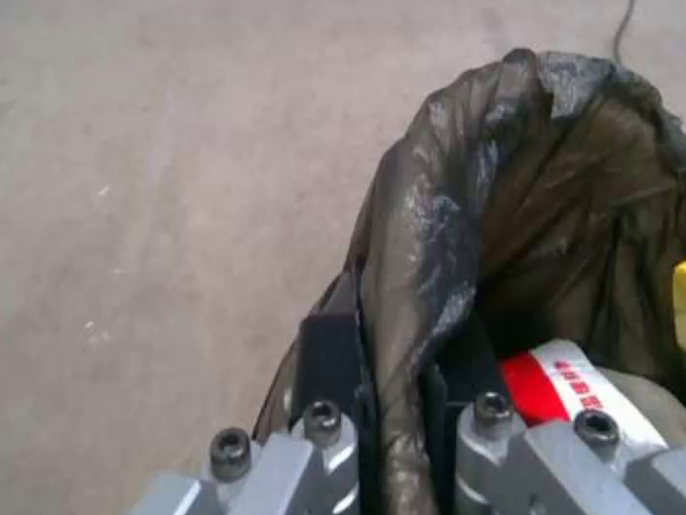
Q: Compare point [36, 16] with point [327, 251]: which one is closer to the camera? Tell me briefly.
A: Point [327, 251] is in front.
Q: Which is farther out, point [287, 97] or point [173, 359]? Tell me briefly.
A: That's point [287, 97].
Q: Let me know the depth of point [673, 31]. A rough figure will do. Tell me briefly.
A: Its depth is about 1169 millimeters.
